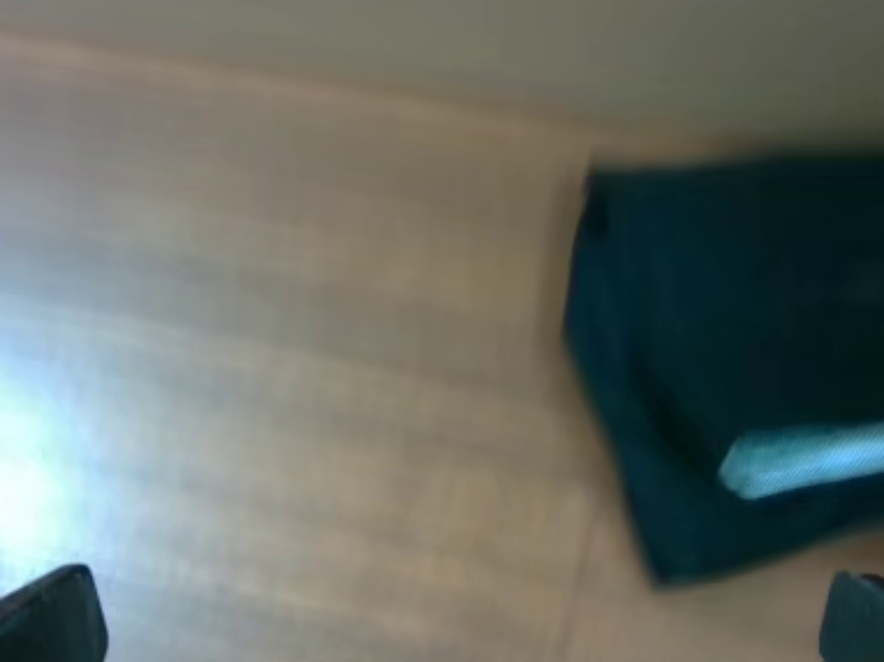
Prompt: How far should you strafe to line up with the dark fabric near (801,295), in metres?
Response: Maybe 0.189 m to the right.

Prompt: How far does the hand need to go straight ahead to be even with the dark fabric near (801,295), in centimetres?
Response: The dark fabric near (801,295): 34.3 cm.

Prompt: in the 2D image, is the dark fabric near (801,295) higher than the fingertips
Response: Yes.

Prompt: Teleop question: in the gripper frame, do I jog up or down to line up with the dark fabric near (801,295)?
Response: It's down.

